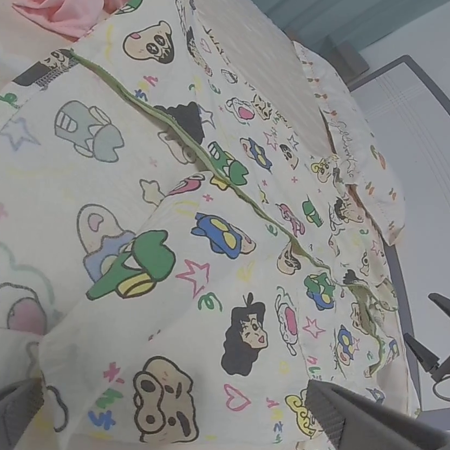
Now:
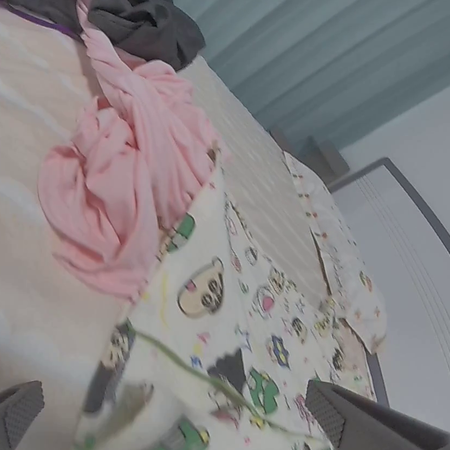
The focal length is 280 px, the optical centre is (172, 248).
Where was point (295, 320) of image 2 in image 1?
[284, 146]
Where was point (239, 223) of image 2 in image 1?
[214, 48]
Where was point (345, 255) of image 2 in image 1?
[354, 130]
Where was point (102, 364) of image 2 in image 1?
[39, 63]
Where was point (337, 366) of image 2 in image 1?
[339, 214]
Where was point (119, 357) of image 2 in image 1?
[58, 64]
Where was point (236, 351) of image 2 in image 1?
[191, 105]
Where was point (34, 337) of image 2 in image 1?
out of view
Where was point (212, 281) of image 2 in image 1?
[158, 37]
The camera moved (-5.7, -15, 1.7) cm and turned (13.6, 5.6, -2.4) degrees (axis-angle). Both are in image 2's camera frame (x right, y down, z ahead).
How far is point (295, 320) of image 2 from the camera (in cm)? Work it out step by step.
Same point in image 1: (284, 146)
Lens distortion: too large to triangulate
Depth ~ 38.2 cm
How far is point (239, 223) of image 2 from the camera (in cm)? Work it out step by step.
Same point in image 1: (214, 48)
Lens distortion: too large to triangulate
Depth ~ 36.3 cm
